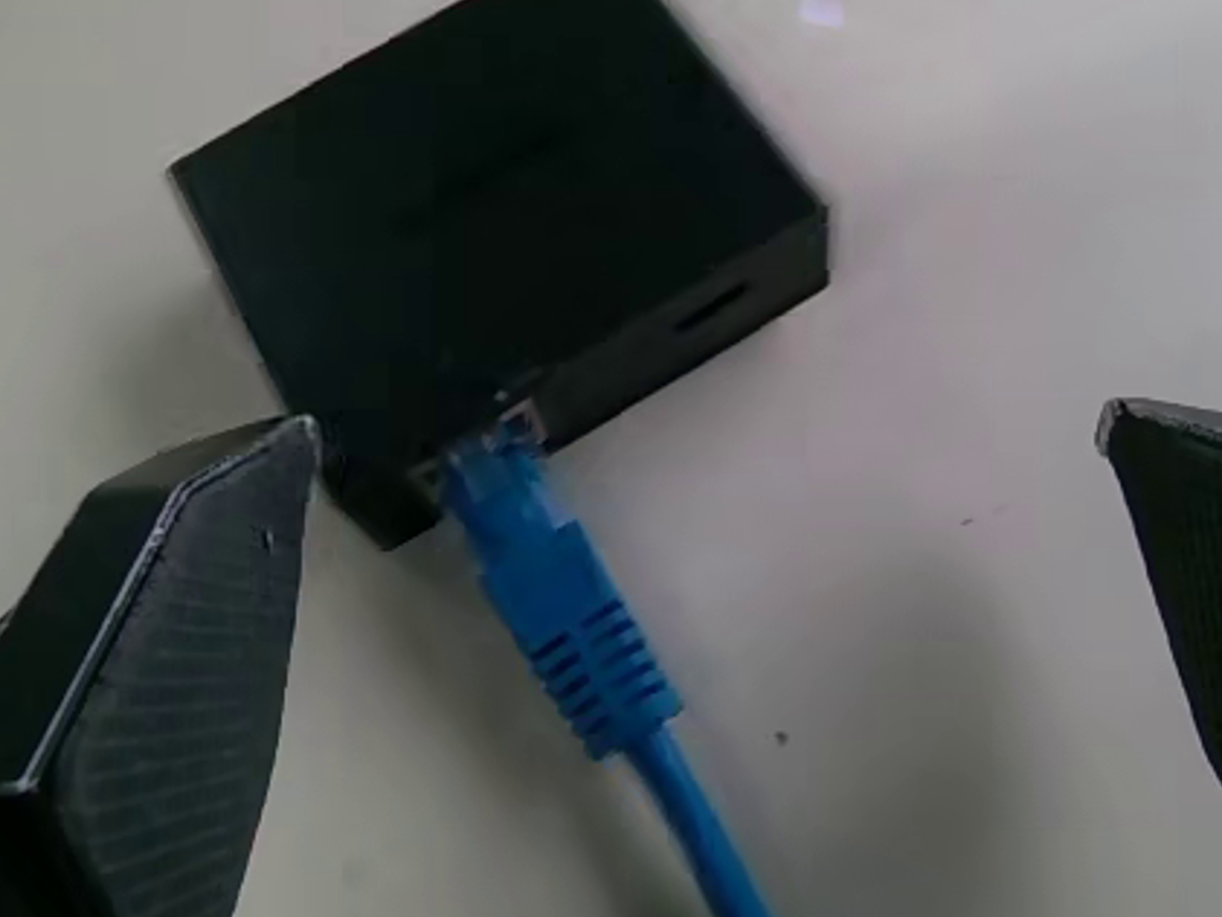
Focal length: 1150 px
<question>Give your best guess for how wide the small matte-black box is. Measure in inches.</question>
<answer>2.2</answer>
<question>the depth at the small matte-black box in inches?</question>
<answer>4.7</answer>
